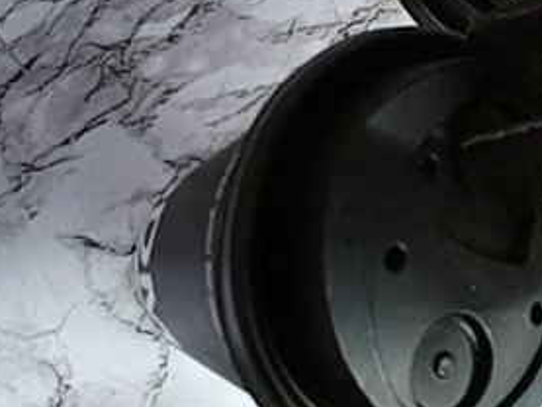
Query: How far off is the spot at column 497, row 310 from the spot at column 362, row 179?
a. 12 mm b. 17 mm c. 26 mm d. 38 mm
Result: d.
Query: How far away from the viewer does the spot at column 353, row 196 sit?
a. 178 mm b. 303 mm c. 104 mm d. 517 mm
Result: c.
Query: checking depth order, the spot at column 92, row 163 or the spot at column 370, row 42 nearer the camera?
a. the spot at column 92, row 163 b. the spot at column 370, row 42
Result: b.
